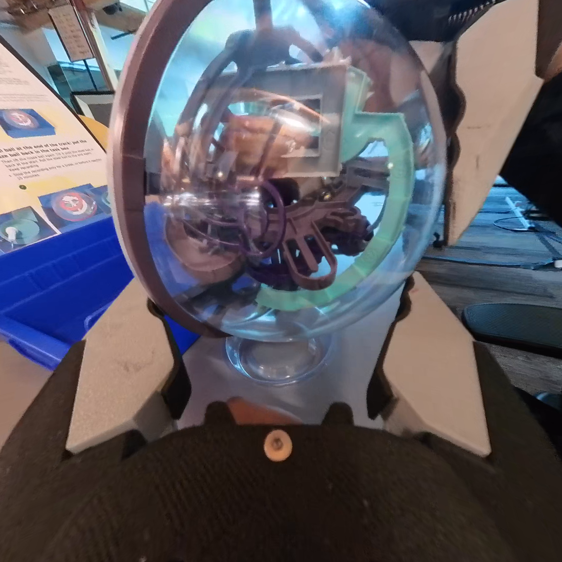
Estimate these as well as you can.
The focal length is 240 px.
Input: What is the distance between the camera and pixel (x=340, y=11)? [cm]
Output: Estimated at 7.4 cm.
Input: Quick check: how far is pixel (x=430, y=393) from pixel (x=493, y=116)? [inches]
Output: About 4.1 in.
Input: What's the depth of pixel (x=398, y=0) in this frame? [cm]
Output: It's 12.1 cm away.
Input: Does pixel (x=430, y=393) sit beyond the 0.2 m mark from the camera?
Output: nope
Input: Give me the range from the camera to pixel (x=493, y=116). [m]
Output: Around 0.089 m.
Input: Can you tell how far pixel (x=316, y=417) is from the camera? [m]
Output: 0.185 m, roughly.
